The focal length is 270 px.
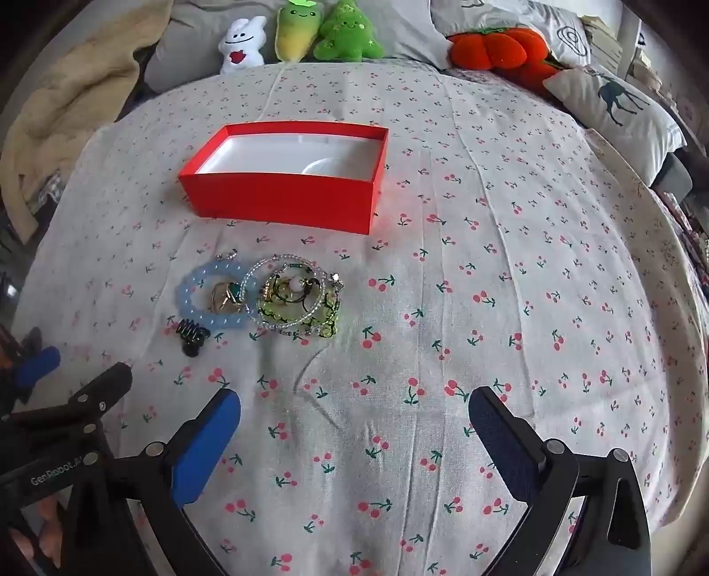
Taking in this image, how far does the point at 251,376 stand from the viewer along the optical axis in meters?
0.163

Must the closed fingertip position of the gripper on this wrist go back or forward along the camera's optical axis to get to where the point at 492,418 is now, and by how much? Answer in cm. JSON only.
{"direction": "back", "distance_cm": 4.6}

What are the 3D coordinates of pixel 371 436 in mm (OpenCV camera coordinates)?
(9, 70, 143)

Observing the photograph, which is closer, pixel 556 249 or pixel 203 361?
pixel 203 361

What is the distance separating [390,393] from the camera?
6.18 inches

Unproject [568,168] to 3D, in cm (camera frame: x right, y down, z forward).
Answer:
(34.4, -23.2, 29.6)

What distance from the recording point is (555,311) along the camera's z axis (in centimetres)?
18.9

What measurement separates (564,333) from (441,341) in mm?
118

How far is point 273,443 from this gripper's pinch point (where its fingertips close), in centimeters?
6.4

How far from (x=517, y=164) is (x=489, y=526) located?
40.3 centimetres

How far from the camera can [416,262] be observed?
0.205m

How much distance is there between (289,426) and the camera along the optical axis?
14.5 cm

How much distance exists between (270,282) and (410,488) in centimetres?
16.9

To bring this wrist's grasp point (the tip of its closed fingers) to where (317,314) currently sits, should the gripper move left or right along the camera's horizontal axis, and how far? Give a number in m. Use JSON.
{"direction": "left", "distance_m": 0.028}

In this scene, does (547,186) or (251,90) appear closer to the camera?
(547,186)

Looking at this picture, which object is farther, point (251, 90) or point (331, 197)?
point (251, 90)

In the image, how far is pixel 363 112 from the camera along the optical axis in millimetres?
311

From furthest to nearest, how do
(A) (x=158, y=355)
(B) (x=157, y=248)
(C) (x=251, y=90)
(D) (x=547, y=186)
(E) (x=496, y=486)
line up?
(C) (x=251, y=90)
(D) (x=547, y=186)
(B) (x=157, y=248)
(A) (x=158, y=355)
(E) (x=496, y=486)

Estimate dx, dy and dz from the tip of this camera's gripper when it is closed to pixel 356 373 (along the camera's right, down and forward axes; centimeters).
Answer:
(-0.1, 0.1, 3.6)

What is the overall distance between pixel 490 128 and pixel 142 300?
0.509 meters

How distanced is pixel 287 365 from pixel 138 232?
9.02 inches

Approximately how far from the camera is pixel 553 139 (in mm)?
311

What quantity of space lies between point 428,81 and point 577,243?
0.368 metres

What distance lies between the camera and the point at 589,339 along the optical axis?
6.96 inches

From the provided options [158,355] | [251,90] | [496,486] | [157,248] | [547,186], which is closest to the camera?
[496,486]

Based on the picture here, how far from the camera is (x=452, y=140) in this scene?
0.990 ft

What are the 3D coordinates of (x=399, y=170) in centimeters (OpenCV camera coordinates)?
(4.6, -15.0, 26.1)
